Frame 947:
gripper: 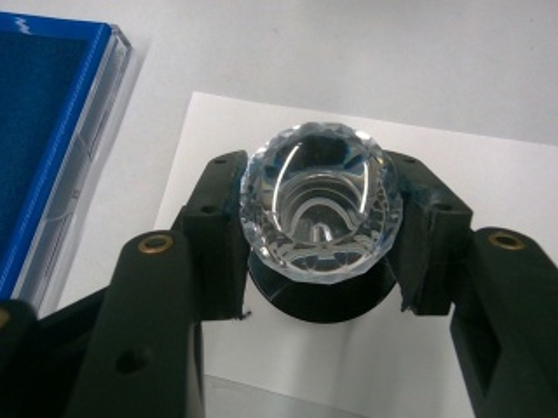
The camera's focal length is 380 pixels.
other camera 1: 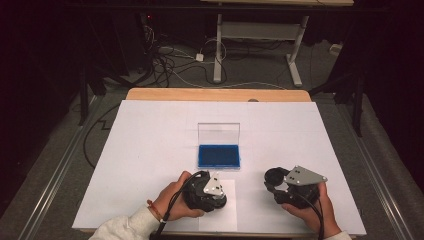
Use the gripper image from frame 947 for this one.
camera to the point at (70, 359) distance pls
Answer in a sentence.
The camera is 2.5 in from the point at (70, 359).

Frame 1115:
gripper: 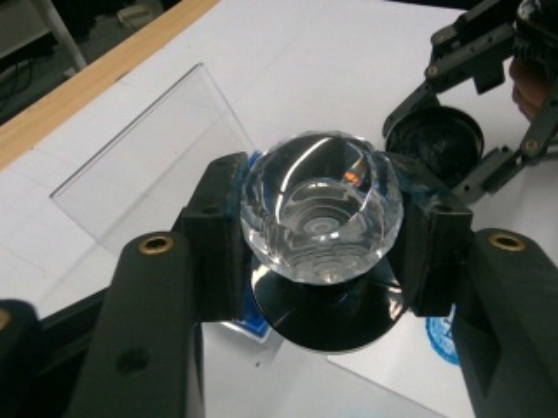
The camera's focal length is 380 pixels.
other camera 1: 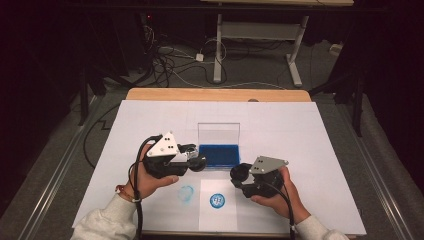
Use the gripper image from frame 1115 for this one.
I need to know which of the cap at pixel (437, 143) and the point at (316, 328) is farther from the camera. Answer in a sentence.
The cap at pixel (437, 143) is further away.

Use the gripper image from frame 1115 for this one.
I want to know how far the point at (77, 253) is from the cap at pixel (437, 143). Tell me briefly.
Around 10.5 in.

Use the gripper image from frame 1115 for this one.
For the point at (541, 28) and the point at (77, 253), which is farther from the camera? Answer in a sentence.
The point at (77, 253) is deeper.

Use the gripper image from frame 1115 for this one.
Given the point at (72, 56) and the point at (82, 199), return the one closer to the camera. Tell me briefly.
The point at (82, 199).

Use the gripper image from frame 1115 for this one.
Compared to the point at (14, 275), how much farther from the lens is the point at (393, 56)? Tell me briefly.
by 4.9 in

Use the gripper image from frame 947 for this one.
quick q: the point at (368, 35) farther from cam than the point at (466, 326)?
yes

